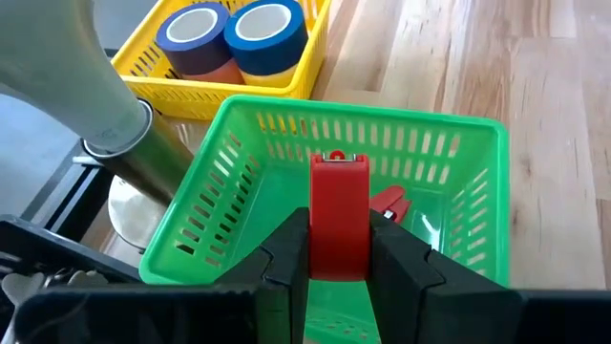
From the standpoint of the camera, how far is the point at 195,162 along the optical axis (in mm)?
171

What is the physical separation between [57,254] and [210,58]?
0.170m

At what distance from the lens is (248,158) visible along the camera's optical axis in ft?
0.690

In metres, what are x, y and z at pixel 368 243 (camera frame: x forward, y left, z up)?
(0.090, -0.017, -0.020)

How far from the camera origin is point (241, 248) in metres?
0.202

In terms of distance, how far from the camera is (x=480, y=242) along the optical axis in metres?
0.140

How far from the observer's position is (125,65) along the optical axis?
0.242 metres

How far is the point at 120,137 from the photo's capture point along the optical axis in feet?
0.515

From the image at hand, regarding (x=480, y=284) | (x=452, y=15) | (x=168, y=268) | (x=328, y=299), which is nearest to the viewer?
(x=480, y=284)

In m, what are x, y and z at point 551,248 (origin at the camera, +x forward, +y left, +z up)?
(0.172, -0.137, -0.041)

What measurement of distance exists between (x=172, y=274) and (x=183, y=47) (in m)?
0.172

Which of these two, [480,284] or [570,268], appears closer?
[480,284]

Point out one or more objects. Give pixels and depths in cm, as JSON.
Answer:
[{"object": "green basket", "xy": [449, 143], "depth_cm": 16.7}]

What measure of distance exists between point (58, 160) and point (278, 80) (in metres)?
0.198

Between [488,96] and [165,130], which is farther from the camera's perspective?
[488,96]

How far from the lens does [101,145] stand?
156mm

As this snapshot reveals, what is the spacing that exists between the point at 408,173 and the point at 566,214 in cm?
9.4

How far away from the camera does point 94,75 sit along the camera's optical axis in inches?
5.12
